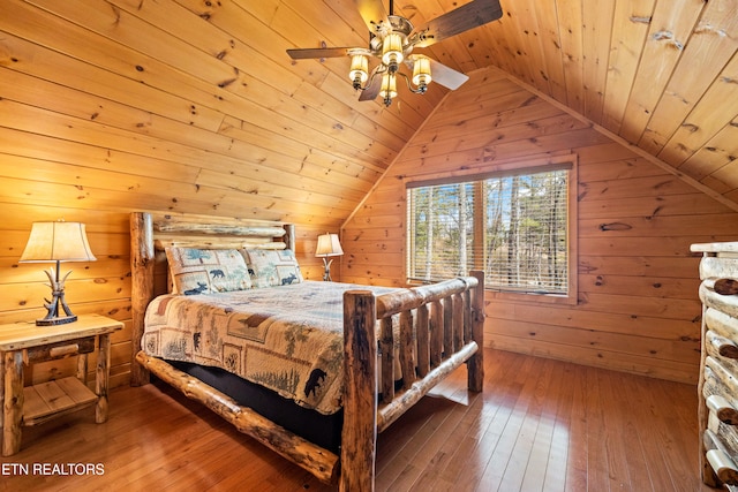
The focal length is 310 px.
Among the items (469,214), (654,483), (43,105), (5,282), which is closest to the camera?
(654,483)

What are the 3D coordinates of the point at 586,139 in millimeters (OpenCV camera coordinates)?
(1968, -960, 2838)

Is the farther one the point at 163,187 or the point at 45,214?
the point at 163,187

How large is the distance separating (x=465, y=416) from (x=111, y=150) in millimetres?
2890

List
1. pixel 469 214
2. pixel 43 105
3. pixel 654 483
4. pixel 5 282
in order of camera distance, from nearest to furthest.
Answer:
pixel 654 483, pixel 43 105, pixel 5 282, pixel 469 214

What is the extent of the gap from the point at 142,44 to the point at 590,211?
3.50 meters

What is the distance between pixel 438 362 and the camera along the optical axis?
193 centimetres

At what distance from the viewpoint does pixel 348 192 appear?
4.00 m

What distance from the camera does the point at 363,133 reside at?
10.7 ft

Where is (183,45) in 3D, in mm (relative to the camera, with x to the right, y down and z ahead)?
(-1062, -1151, 1799)

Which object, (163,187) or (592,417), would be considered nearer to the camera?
(592,417)

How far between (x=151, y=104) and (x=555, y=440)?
3125mm

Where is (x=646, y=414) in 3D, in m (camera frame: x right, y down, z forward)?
(1.78, 1.08, 2.01)

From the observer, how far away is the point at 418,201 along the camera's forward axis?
12.8ft

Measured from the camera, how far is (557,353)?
9.71 feet

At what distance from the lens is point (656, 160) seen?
8.35 ft

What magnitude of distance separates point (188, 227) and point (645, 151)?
395 cm

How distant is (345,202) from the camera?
413cm

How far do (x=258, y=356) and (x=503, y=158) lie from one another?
2.95 m

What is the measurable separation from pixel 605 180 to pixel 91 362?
4394 millimetres

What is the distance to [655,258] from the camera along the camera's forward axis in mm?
2576

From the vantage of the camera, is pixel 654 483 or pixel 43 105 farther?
pixel 43 105

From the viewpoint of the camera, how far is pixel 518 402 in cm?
217
